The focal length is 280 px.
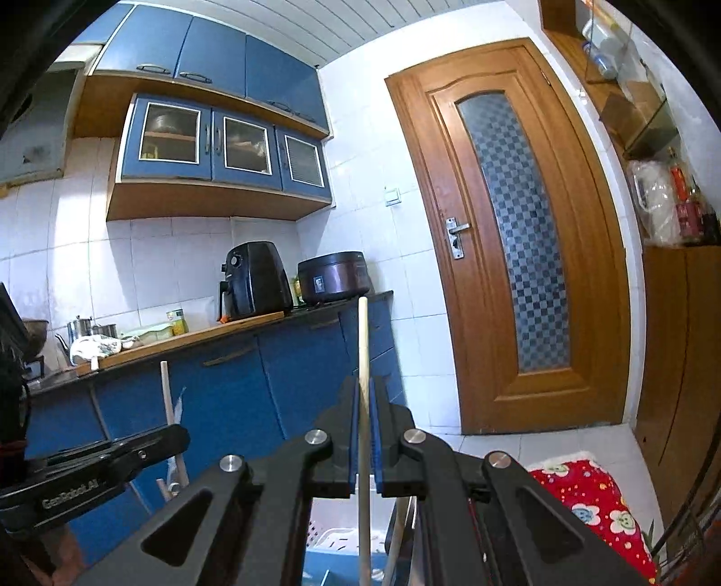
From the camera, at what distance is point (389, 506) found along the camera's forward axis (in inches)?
9.32

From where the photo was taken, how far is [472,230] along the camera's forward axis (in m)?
1.07

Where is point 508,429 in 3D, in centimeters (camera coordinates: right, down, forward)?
(70.5, 56.0, 111.3)

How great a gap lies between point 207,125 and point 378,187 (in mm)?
863

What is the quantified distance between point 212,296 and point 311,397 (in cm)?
65.2

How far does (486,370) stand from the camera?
1.14 meters

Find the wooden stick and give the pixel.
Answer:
(363,361)

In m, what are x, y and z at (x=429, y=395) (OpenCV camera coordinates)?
(0.345, 0.416, 1.341)

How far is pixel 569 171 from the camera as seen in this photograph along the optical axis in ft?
2.59

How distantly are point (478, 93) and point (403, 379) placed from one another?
1.49 m

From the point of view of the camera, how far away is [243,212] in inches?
47.17

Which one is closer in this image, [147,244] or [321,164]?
[147,244]

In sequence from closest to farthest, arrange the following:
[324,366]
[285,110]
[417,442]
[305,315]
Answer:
[417,442] → [305,315] → [324,366] → [285,110]

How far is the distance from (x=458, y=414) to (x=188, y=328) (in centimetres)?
131.7

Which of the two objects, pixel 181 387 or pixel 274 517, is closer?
pixel 274 517

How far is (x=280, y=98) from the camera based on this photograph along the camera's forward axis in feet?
3.37

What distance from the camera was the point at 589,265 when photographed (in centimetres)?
83.1

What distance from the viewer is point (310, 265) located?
1175mm
